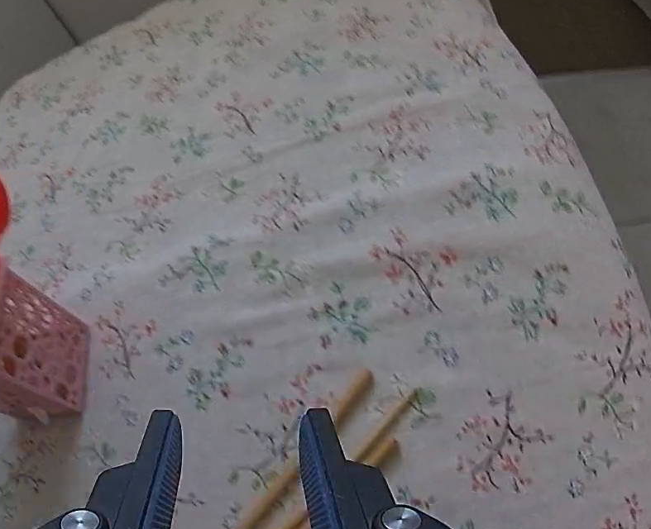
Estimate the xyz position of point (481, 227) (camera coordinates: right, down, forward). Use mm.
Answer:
(101, -24, 318)

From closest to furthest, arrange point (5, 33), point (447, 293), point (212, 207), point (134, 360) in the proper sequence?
point (447, 293)
point (134, 360)
point (212, 207)
point (5, 33)

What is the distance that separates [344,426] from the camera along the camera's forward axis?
0.910 feet

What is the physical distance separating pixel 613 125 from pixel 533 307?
2.051 ft

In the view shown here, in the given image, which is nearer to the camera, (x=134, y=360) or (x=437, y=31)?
(x=134, y=360)

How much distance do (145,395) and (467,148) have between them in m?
0.283

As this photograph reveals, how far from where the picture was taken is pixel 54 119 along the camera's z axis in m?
0.505

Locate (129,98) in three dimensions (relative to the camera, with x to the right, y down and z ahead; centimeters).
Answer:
(-19.8, -17.6, 48.1)

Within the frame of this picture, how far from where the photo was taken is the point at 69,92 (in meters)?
0.524

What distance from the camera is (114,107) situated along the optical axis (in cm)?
48.0

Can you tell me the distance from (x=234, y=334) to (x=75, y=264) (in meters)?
0.168

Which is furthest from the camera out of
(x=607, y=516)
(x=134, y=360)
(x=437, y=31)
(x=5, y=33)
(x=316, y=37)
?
(x=5, y=33)

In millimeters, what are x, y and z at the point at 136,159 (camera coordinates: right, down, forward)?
(-169, -98, 432)

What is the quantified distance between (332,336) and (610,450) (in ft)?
0.592

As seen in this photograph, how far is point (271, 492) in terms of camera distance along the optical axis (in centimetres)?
26.3

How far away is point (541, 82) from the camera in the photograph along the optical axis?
0.801 meters

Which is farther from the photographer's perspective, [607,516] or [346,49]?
[346,49]

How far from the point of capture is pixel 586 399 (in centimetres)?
25.3

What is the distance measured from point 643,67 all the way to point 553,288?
783 millimetres

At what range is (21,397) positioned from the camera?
27.3cm

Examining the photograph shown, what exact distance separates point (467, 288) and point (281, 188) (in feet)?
0.517

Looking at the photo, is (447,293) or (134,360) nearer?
(447,293)

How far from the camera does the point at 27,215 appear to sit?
1.422ft
